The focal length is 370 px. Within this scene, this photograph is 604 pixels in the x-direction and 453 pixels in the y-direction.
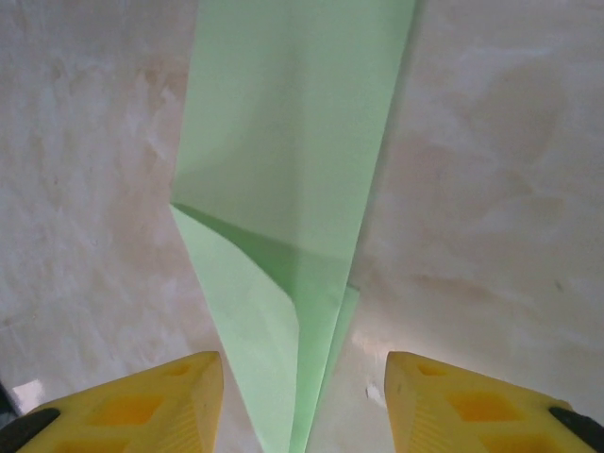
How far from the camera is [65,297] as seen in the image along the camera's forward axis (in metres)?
0.241

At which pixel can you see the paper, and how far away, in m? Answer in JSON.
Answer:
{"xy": [283, 179], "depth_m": 0.140}

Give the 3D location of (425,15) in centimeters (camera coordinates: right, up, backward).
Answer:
(3.6, 6.3, -10.8)

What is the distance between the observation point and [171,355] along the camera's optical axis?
0.604 feet

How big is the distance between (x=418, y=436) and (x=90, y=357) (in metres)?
0.224

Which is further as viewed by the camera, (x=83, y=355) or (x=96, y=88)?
(x=83, y=355)

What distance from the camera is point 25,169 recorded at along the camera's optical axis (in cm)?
26.1

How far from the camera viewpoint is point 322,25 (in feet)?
0.415

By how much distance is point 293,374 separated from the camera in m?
0.143

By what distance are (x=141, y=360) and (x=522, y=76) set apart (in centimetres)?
20.8

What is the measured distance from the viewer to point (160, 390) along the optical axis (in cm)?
7.1

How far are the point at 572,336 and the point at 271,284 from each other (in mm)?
97

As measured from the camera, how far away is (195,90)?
0.532 ft

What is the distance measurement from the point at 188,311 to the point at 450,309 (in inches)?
4.66

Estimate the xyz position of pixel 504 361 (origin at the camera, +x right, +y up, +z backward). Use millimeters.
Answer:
(57, -37, -103)

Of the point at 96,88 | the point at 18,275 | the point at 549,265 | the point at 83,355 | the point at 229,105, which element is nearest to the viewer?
the point at 549,265

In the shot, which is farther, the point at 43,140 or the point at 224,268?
the point at 43,140

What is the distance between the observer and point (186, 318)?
17.6 centimetres
